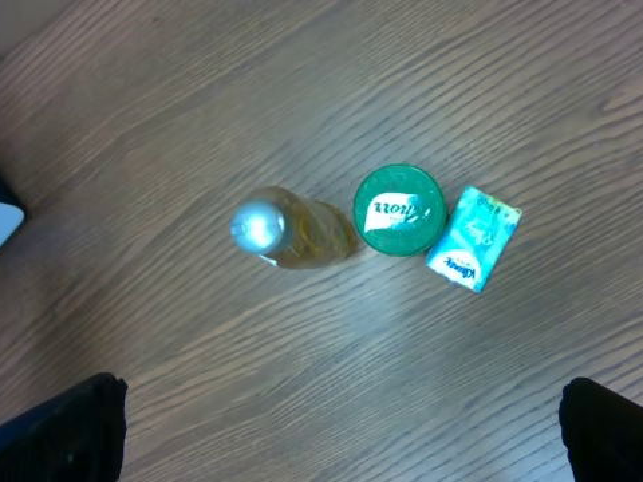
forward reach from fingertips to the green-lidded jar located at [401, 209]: 209 mm.
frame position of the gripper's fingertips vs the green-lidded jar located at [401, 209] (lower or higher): Lower.
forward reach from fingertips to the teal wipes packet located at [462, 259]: 242 mm.
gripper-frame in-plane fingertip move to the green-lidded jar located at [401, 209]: Right by 31 mm, then down by 34 mm.
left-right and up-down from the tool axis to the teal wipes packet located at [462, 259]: Right by 86 mm, then down by 89 mm.
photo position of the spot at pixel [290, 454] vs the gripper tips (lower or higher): Lower.
